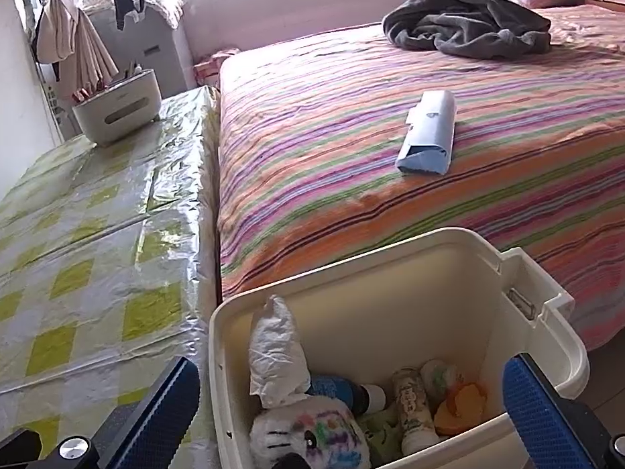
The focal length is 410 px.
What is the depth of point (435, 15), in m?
0.91
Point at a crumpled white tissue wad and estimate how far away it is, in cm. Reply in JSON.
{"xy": [276, 351], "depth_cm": 26.1}
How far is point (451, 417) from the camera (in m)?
0.33
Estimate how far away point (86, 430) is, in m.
0.22
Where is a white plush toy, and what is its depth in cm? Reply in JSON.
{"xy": [310, 441], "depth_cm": 23.4}
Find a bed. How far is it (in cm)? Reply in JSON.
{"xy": [548, 163], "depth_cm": 41.2}
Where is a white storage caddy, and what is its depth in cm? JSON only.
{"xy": [119, 113], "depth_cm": 76.2}
